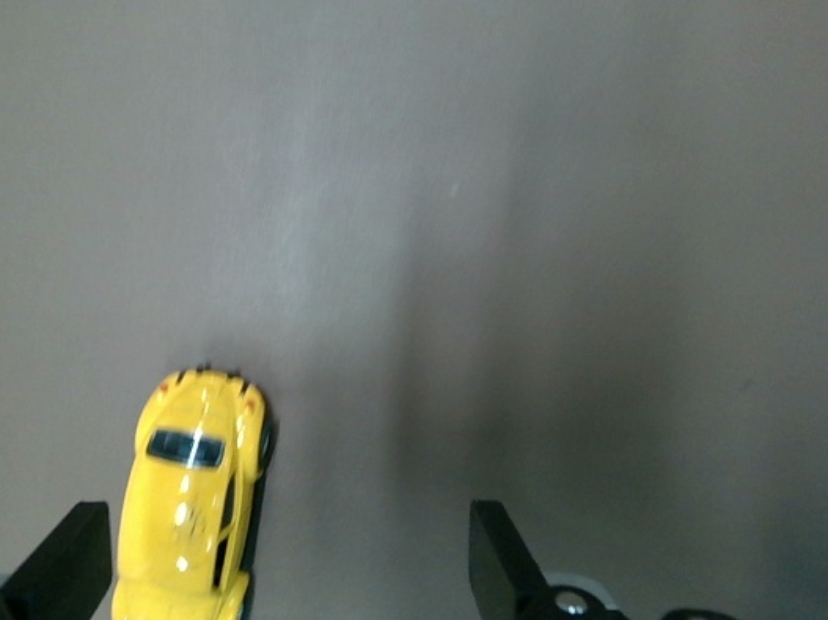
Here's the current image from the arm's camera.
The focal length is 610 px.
What's the spacing between the jaw tips and the yellow beetle car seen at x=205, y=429 in inches?
Straight-line range from the fingertips to the yellow beetle car: 2.2 inches.
